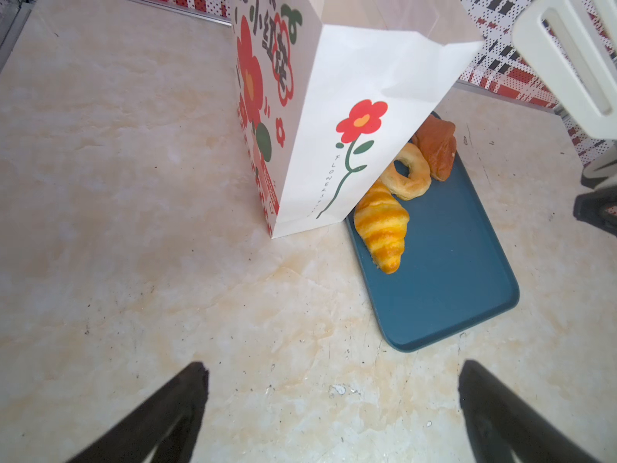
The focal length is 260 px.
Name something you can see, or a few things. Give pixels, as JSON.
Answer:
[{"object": "ring doughnut", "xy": [418, 185]}]

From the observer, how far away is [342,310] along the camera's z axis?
345mm

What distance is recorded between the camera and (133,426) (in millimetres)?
73

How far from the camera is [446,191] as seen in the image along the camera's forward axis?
0.450m

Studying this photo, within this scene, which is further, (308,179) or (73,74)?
(73,74)

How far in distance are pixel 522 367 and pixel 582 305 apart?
20.4 cm

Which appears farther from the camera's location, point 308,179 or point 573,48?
point 308,179

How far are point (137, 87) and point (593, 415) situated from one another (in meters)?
0.828

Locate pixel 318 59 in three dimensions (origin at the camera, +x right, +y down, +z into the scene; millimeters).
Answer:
(6, -81, 130)

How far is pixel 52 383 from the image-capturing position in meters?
0.268

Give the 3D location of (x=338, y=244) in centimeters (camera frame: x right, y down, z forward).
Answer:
(4.6, 1.8, 37.7)

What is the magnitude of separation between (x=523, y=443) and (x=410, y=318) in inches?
12.65

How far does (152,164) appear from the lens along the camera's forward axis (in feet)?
1.178

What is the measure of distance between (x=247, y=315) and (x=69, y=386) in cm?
16.5

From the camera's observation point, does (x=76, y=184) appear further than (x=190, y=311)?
Yes

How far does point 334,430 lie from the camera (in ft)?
0.974

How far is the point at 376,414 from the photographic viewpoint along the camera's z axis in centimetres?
31.0

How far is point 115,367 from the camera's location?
281mm
